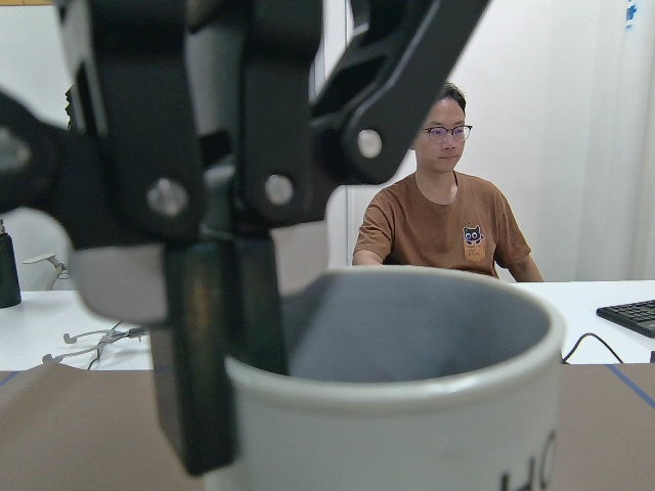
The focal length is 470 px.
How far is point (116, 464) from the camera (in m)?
0.45
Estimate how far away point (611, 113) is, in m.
2.29
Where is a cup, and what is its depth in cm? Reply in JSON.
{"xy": [422, 386], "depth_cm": 8.1}
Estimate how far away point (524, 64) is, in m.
2.39
